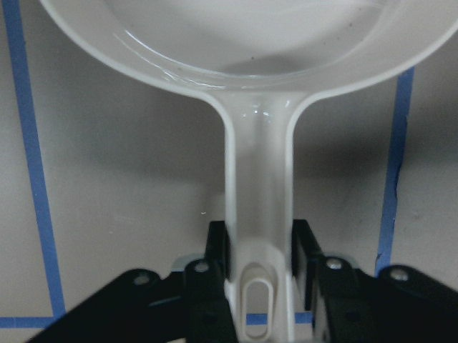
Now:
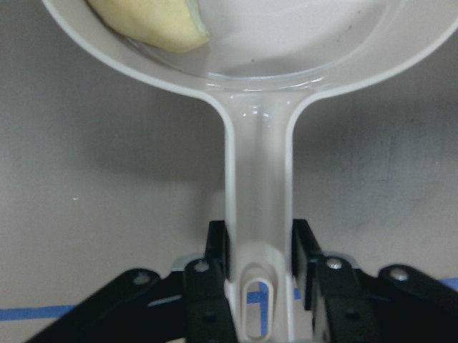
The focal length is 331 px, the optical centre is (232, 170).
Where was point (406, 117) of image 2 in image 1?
out of view
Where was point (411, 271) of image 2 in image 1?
on the gripper
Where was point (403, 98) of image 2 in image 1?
out of view
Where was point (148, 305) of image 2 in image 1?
on the gripper
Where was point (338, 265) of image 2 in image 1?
on the gripper
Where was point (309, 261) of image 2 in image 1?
on the gripper
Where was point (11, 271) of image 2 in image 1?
hidden
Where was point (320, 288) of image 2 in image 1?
on the gripper
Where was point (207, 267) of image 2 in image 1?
on the gripper
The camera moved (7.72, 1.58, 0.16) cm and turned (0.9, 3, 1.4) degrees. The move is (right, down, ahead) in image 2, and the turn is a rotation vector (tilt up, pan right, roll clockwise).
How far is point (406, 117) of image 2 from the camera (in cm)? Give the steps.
Same point in image 1: out of view, so can't triangulate
Depth ≈ 23.1 cm
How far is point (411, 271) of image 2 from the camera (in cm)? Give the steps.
Same point in image 1: it moves with the camera, so can't triangulate
Depth ≈ 10.3 cm
